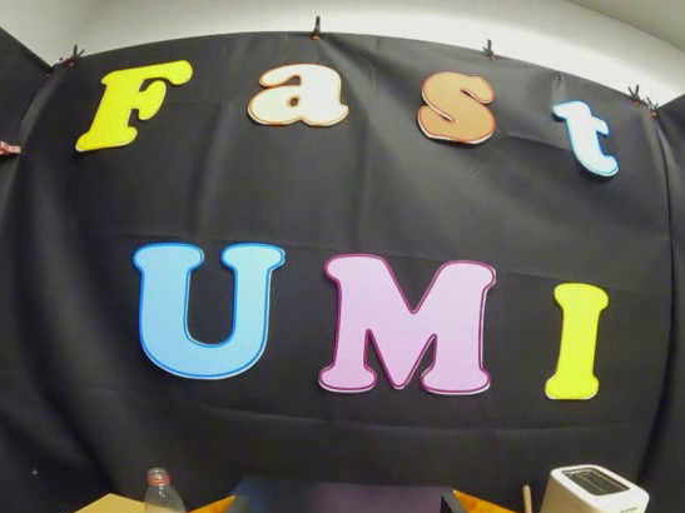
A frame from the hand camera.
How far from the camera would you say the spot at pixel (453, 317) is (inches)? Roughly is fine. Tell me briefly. Looks like 32 inches.
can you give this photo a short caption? colorful letters on a black backdrop
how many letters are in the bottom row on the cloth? three
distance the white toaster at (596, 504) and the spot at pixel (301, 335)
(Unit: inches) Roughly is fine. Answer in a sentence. It's about 26 inches.
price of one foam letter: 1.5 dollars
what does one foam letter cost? one foam letter costs 1.5 dollars.
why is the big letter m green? it's not green, it's light purple
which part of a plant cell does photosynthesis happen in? the chloroplasts
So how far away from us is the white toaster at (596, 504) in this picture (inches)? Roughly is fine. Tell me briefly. 17 inches.
